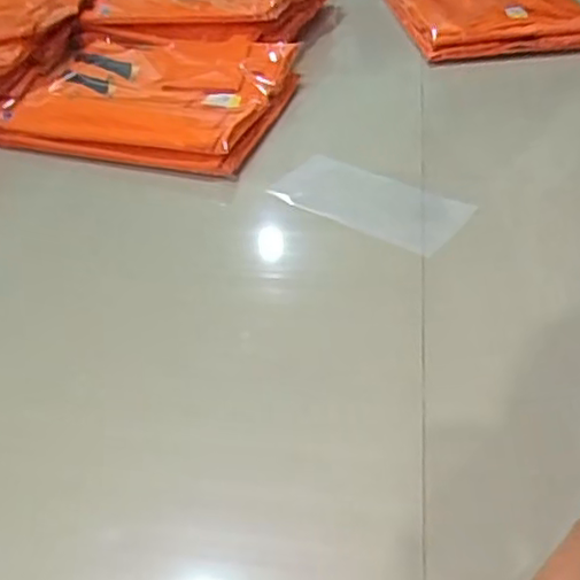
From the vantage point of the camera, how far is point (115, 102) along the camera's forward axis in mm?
900

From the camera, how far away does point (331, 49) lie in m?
1.14

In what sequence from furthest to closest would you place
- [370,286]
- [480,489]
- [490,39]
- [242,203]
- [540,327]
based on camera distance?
[490,39] > [242,203] > [370,286] > [540,327] > [480,489]

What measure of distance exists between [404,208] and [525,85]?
16.25 inches

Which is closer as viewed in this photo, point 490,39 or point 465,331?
point 465,331

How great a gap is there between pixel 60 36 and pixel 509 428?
2.884 feet

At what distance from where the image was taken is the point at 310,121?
97.6 cm

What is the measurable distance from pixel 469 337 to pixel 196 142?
397 mm

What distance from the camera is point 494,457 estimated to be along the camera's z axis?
0.54 meters

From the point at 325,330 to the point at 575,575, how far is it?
1.458 ft

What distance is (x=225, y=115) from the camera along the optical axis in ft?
2.84

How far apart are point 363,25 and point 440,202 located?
1.713 ft

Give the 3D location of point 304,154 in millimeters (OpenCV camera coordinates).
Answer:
(19, -170, 918)

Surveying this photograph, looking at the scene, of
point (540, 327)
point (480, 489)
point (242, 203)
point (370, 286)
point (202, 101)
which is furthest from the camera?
point (202, 101)

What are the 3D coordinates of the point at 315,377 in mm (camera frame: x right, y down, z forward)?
(25, 87, 727)

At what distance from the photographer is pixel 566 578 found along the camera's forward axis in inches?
12.58

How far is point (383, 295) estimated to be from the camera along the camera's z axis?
735 millimetres

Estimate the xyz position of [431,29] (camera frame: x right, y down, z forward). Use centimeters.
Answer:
(21.1, -38.9, 109.9)

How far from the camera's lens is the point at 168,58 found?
1.00 meters

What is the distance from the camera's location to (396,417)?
2.247 feet

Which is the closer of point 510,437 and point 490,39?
point 510,437

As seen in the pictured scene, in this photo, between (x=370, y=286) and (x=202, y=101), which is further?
(x=202, y=101)

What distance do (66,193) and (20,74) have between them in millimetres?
225
